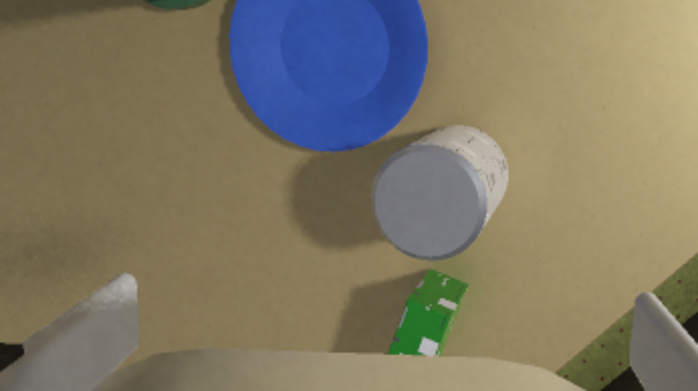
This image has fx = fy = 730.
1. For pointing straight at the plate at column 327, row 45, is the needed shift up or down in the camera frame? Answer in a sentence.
Aiming the end effector at the plate at column 327, row 45 requires, in the camera image, a move up.
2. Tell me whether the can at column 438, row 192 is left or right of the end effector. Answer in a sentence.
The can at column 438, row 192 is positioned to the gripper's right.
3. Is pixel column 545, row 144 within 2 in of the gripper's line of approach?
no
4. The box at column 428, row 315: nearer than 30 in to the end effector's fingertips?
yes
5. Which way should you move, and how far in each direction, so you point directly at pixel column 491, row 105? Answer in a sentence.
For the TCP to aim directly at pixel column 491, row 105, the required in-plane correction is 1.9 in right and 0.7 in up.
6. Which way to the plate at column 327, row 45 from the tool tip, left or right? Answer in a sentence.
Compared with the jaws, the plate at column 327, row 45 is off to the left.
